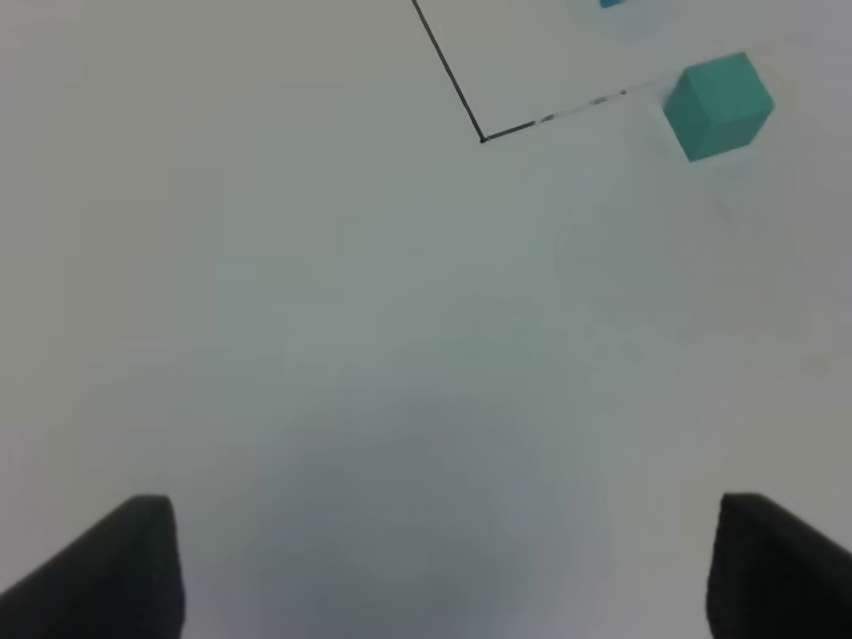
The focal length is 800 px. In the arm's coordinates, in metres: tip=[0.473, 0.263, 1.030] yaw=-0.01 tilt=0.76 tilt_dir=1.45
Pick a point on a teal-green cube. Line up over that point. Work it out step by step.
Teal-green cube: pixel (720, 105)
Where the gripper would land: (380, 589)
Gap right in the picture ~ 0.189 m
Gap up in the picture ~ 0.260 m
Picture right, in the arm's axes = (cos(yaw), sin(yaw)) = (cos(-0.01), sin(-0.01)) = (1.000, -0.010)
Picture up, in the arm's axes = (-sin(yaw), cos(yaw)) = (0.010, 1.000)
Move = gap right * picture right + gap up * picture up = 0.189 * (1.000, -0.010) + 0.260 * (0.010, 1.000) = (0.192, 0.258) m
New position = tip + move = (0.473, 0.263) + (0.192, 0.258) = (0.665, 0.521) m
Length of the move = sqrt(0.192**2 + 0.258**2) = 0.322 m
Lined up to begin with (within 0.02 m)? 0.322 >= 0.02, so no
